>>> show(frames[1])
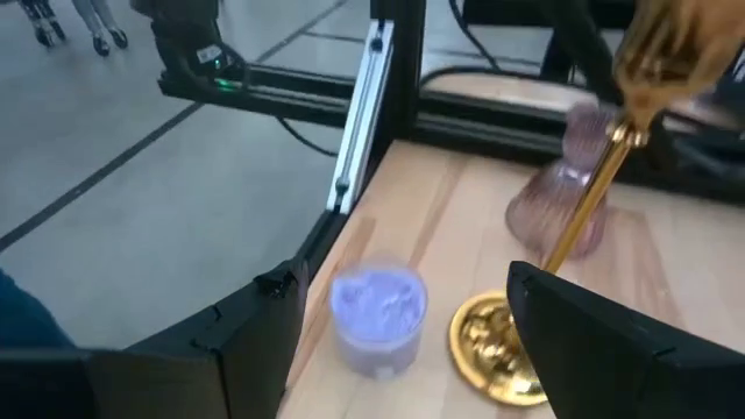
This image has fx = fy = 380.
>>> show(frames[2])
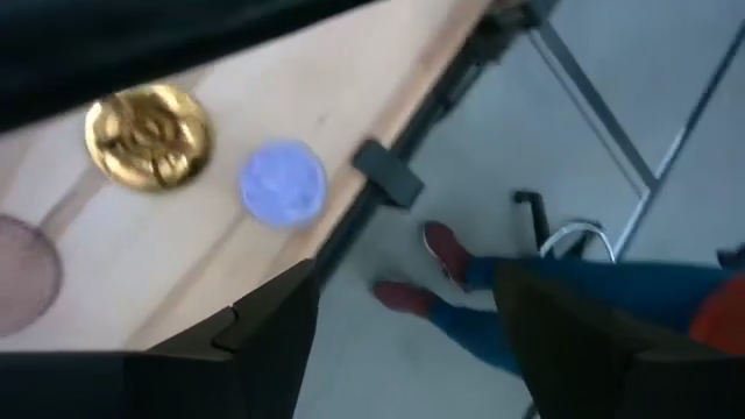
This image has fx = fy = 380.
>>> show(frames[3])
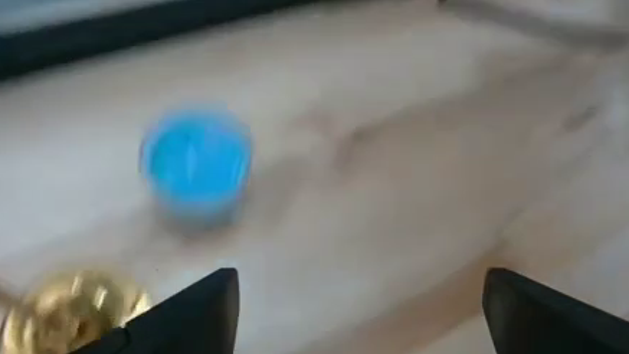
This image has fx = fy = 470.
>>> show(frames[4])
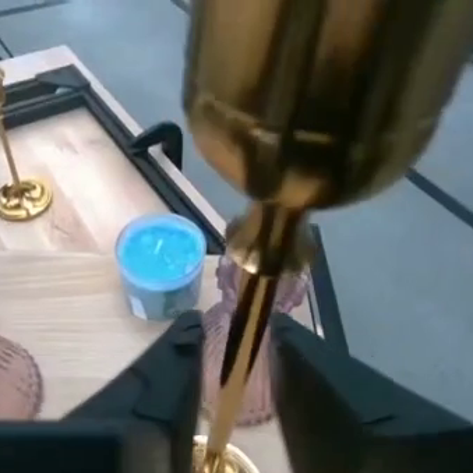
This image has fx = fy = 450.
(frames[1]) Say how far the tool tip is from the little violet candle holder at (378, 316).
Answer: 3.8 in.
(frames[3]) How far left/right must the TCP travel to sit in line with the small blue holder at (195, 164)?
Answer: Left: 2.8 in.
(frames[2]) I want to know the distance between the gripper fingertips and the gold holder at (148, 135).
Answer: 7.2 in.
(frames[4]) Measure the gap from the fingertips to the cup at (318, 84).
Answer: 2.5 in.
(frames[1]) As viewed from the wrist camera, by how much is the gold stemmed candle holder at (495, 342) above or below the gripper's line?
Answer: Down: 3.5 in.
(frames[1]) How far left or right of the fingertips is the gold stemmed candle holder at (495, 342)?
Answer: Right: 2.3 in.
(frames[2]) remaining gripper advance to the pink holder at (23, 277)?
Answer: 3.2 in.
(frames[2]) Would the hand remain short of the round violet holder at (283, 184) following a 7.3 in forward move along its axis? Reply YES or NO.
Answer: NO.
